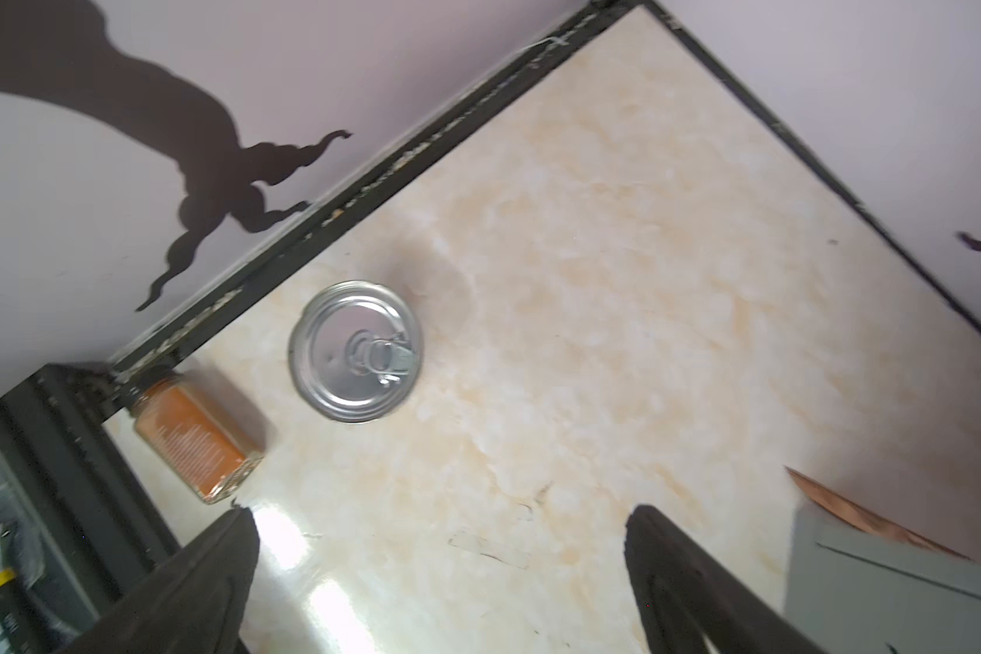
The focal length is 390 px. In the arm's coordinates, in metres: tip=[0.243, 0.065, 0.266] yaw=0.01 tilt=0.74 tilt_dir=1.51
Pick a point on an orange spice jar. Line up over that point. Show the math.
Orange spice jar: at (197, 443)
Where the gripper would land: (413, 456)
Error right in the image ≈ -0.162 m
Error up in the image ≈ 0.013 m
Image right, in the arm's axes = (cos(yaw), sin(yaw)) = (cos(0.01), sin(0.01)) = (1.000, 0.010)
Image up, in the arm's axes = (-sin(yaw), cos(yaw)) = (-0.010, 1.000)
Move = error right * image right + error up * image up = -0.162 * (1.000, 0.010) + 0.013 * (-0.010, 1.000) = (-0.162, 0.011) m
Goal = tip + move = (0.243, 0.065) + (-0.162, 0.011) = (0.081, 0.076) m
Distance to move = sqrt((-0.162)^2 + 0.011^2) = 0.162 m
Lined up before moving (within 0.02 m)? 0.162 >= 0.02, so no
